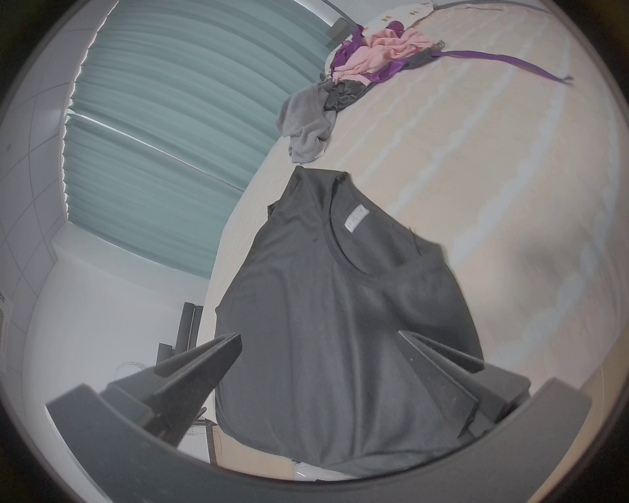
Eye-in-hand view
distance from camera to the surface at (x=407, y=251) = 13.2 cm
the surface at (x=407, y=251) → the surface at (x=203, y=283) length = 292.7 cm
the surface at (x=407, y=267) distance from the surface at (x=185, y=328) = 259.8 cm
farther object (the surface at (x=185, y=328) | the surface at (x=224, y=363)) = The surface at (x=185, y=328)
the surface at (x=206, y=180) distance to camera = 144.9 cm
